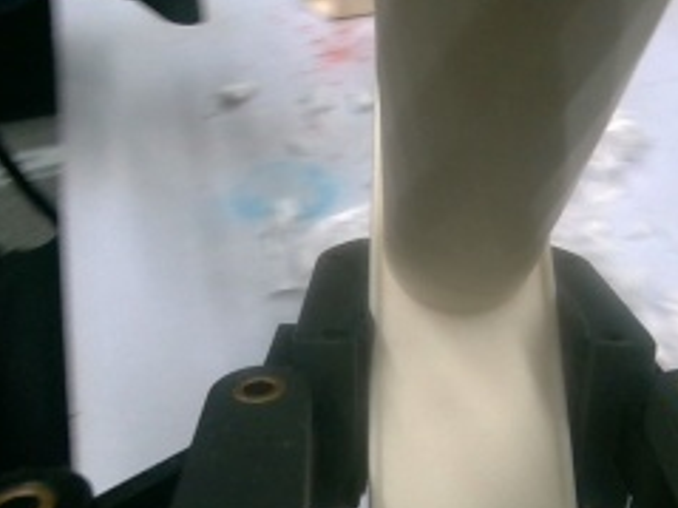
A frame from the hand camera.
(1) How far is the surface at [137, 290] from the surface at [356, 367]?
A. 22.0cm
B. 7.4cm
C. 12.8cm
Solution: A
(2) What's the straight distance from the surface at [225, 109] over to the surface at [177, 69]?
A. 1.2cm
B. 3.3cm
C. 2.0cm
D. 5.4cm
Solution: D
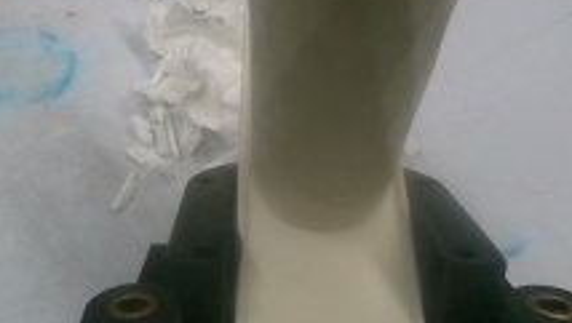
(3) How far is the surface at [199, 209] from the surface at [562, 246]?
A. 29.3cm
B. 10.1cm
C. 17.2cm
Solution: C
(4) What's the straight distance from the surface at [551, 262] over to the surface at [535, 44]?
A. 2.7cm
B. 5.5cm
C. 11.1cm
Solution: C
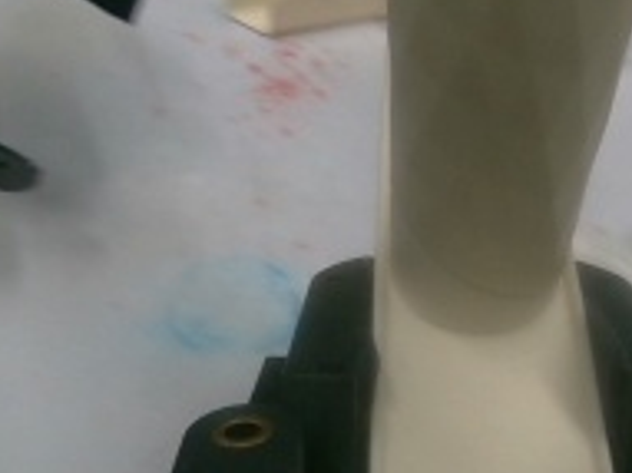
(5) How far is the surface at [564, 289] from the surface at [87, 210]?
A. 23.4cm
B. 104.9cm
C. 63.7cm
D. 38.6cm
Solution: A
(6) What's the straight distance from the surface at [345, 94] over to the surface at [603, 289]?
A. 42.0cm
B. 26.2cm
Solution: B
